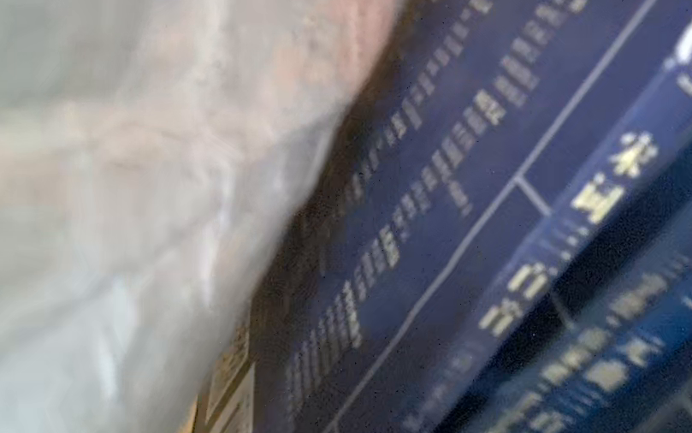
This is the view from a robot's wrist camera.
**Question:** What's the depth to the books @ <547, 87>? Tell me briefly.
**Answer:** I'd say 88 mm.

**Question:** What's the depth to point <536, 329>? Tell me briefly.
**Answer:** I'd say 92 mm.

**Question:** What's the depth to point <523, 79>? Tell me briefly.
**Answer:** I'd say 94 mm.

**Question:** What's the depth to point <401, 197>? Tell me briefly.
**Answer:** I'd say 114 mm.

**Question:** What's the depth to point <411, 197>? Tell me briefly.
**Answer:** I'd say 111 mm.

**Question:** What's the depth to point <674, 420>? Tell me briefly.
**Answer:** I'd say 86 mm.

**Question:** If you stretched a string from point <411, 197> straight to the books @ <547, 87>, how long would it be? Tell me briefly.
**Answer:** That's roughly 34 mm.

